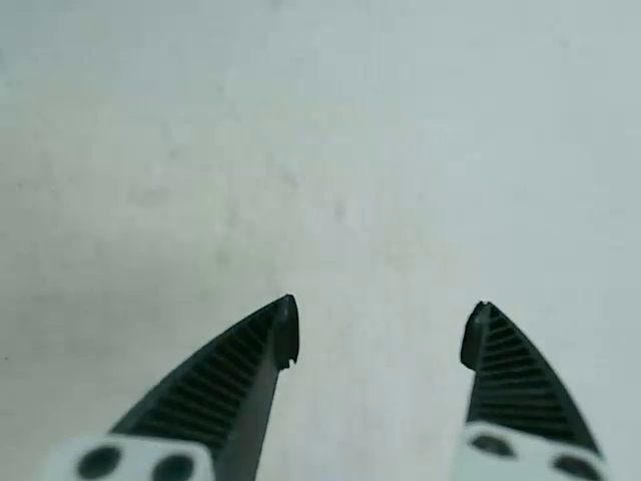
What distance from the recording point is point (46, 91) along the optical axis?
0.277 metres

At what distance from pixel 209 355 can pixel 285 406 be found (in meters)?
0.146

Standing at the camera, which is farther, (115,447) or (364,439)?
(364,439)

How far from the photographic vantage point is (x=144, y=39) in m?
0.298

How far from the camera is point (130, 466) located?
0.232ft

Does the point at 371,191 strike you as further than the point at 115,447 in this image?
Yes

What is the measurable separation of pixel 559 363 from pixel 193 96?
0.276 m

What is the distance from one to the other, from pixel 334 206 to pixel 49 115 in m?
0.180

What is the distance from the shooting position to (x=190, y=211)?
26.4 centimetres

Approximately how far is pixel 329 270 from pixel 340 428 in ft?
0.282

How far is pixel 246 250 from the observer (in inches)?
10.31

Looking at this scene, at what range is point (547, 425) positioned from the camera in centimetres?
8.1

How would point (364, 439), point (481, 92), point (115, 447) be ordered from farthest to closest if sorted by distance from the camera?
point (481, 92) → point (364, 439) → point (115, 447)

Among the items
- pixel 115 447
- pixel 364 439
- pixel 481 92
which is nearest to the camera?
pixel 115 447

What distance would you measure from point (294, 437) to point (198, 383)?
0.514ft

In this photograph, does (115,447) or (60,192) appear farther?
(60,192)

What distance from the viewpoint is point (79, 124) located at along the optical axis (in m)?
0.273

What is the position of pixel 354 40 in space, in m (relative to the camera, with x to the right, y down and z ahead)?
(0.016, -0.142, 0.320)

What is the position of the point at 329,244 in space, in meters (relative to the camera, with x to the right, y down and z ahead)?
(-0.002, 0.002, 0.269)

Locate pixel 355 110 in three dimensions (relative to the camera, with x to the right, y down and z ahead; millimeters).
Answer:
(16, -87, 302)

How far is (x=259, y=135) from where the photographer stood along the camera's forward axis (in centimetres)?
28.6

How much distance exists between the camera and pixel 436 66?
12.69 inches

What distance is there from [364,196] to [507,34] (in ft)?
0.591
